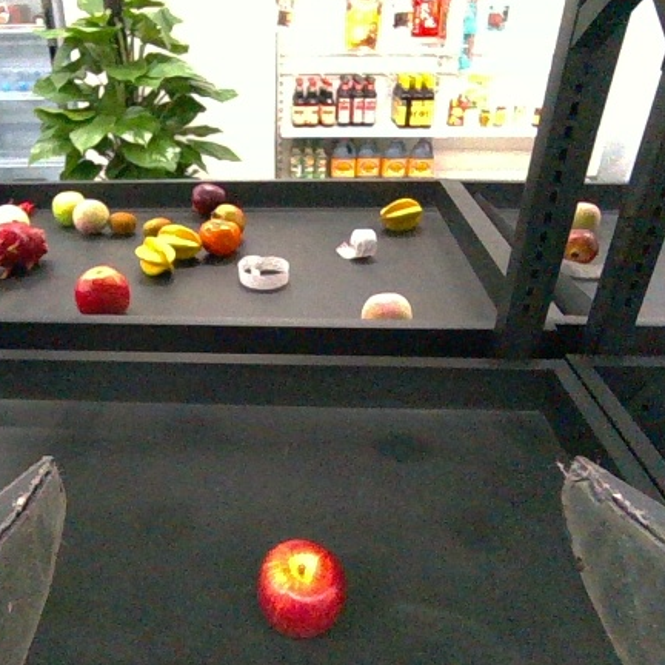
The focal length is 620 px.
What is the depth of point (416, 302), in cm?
108.7
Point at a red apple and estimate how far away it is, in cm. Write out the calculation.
Location: (299, 587)
Endpoints: (259, 588), (345, 588)
Span in pixels = 345 - 259 = 86 px
Actual span ≈ 7.6 cm
Depth = focal length * actual span / span in pixels = 620 * 7.6 / 86 = 54.8 cm
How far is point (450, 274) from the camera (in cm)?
117.6
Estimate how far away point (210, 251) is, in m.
1.276
